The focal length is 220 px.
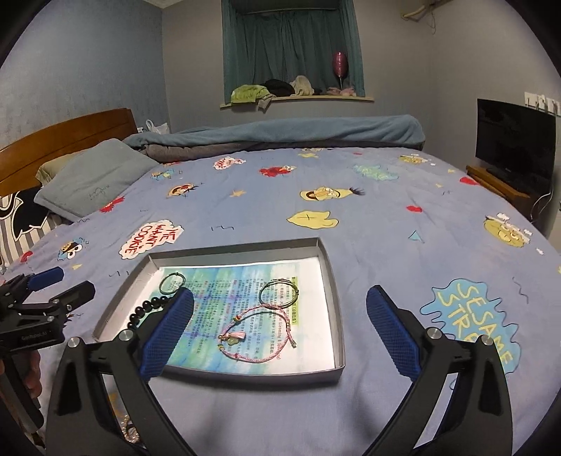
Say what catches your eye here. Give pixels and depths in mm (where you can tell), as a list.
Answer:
- pink cord bracelet [257,334]
- pillow [94,179]
- wire bangle [278,292]
- curtained window [290,42]
- rolled blanket [280,133]: 1065 mm

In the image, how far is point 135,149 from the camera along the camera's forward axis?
113.4 cm

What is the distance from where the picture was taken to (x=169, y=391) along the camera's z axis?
0.152 m

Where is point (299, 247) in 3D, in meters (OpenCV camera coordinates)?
(0.032, 0.024, 0.307)

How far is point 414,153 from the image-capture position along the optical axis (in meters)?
0.826

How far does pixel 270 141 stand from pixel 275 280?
0.957 metres

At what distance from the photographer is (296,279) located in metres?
0.280

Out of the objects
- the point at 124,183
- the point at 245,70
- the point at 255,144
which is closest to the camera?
the point at 124,183

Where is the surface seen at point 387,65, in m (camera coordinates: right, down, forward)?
(1.137, -1.707, 1.524)

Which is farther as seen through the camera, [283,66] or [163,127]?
[283,66]

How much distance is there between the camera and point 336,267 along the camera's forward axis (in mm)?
289

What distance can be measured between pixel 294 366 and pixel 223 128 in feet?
4.032

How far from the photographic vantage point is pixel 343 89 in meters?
1.983

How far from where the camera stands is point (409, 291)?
8.97 inches

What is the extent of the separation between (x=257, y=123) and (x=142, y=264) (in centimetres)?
101.8

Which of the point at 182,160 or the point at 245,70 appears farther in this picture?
the point at 245,70

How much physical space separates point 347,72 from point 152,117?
7.518 feet

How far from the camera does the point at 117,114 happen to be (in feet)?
3.921
